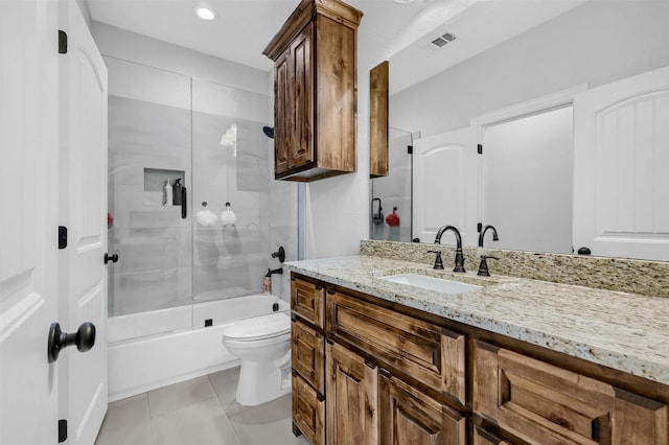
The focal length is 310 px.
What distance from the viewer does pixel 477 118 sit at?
4.74 ft

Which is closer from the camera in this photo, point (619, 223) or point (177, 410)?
point (619, 223)

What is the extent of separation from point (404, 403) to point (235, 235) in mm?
2411

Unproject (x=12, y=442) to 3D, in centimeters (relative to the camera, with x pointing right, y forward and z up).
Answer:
(-40, 39, -27)

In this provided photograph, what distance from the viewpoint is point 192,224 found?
112 inches

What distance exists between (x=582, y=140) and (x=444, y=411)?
1025mm

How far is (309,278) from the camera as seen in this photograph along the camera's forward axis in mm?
1480

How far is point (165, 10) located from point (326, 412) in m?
2.80

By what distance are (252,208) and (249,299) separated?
89 centimetres

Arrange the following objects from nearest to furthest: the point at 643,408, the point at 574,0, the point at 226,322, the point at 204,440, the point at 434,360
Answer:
the point at 643,408 < the point at 434,360 < the point at 574,0 < the point at 204,440 < the point at 226,322

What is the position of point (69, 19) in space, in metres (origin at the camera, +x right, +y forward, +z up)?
(-1.07, 1.27, 0.82)

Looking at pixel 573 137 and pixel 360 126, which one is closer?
pixel 573 137

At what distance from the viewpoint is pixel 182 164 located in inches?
111

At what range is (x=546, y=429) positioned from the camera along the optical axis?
67cm

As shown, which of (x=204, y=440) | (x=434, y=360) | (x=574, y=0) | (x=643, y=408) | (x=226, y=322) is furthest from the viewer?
(x=226, y=322)

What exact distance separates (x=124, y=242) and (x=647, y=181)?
314 cm

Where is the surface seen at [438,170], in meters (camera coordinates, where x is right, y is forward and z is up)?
(0.54, 1.61, 0.27)

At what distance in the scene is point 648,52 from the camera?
0.98 m

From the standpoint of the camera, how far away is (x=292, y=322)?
1.64m

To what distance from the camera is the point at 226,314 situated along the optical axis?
2.91 metres

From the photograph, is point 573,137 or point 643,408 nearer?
point 643,408

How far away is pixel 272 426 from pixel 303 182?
1645 millimetres

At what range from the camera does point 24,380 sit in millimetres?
439
